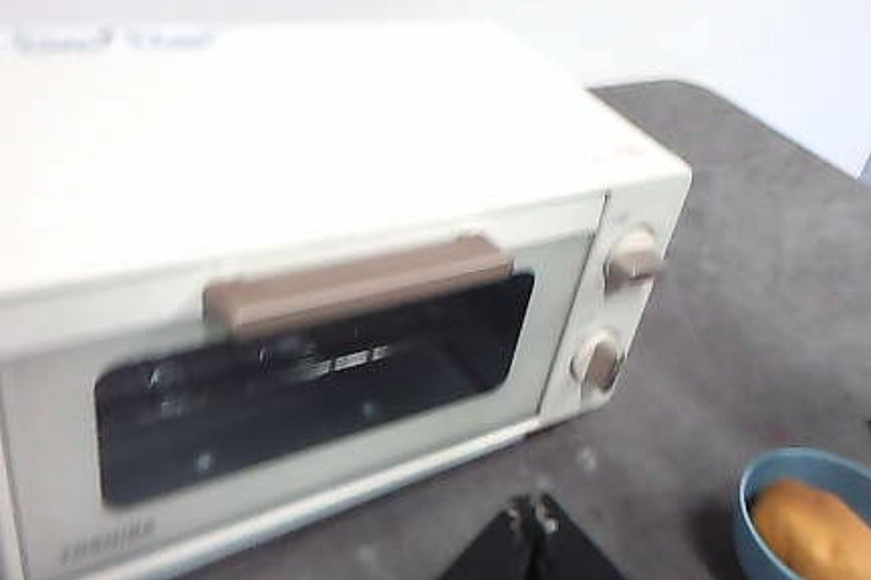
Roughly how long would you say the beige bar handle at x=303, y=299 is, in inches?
About 5.5 inches, I think.
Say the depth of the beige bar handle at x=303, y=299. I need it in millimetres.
The camera is 366 millimetres from the beige bar handle at x=303, y=299.
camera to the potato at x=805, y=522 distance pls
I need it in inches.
About 21.3 inches.
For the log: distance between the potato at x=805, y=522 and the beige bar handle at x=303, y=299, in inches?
It's about 13.1 inches.
